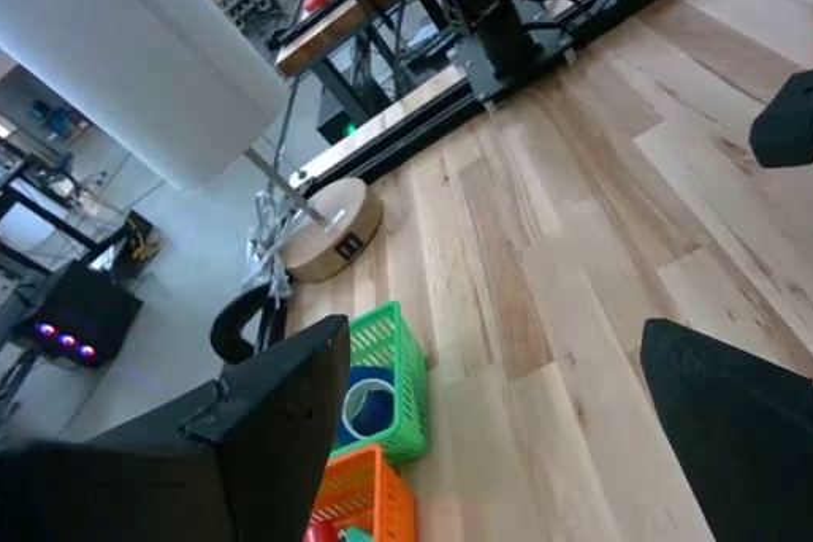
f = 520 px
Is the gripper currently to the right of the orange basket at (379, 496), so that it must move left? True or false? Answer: true
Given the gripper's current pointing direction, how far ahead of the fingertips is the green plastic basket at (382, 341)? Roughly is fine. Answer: about 28cm
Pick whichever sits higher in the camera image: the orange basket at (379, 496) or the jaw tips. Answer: the jaw tips
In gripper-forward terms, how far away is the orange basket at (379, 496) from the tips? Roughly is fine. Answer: about 14cm
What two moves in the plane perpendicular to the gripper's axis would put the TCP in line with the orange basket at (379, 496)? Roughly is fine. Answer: left: 6cm, down: 18cm
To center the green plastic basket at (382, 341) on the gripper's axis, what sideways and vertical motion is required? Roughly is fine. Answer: left: 7cm, down: 15cm
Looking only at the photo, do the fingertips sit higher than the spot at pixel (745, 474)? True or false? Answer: true
